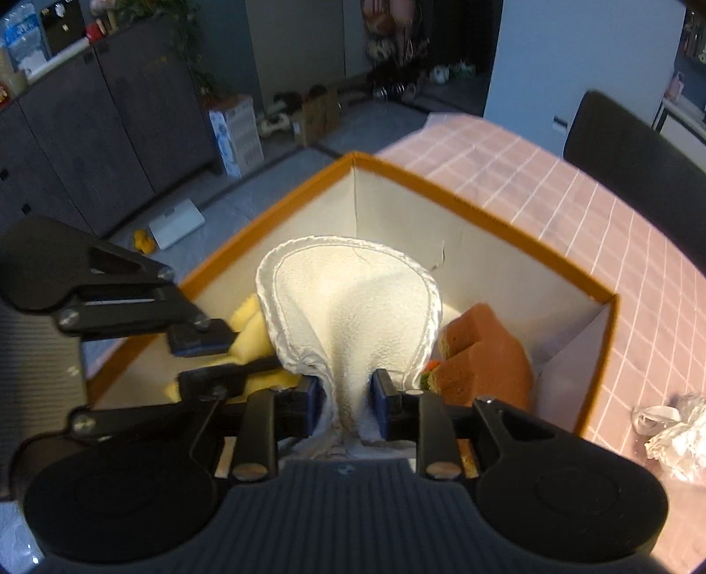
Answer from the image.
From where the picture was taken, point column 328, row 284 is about 16 centimetres away.
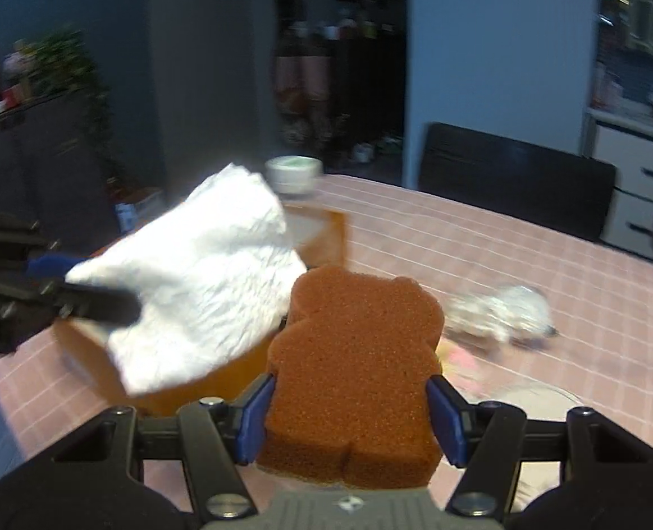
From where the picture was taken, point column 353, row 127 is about 322 centimetres away.
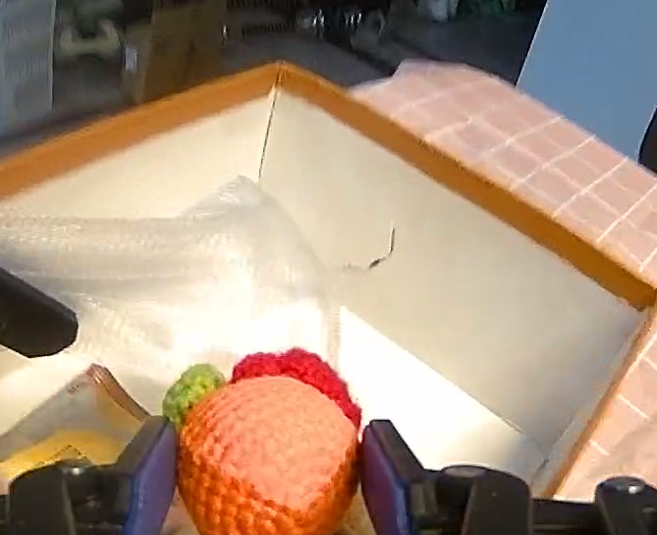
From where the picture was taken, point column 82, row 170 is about 28 centimetres away.
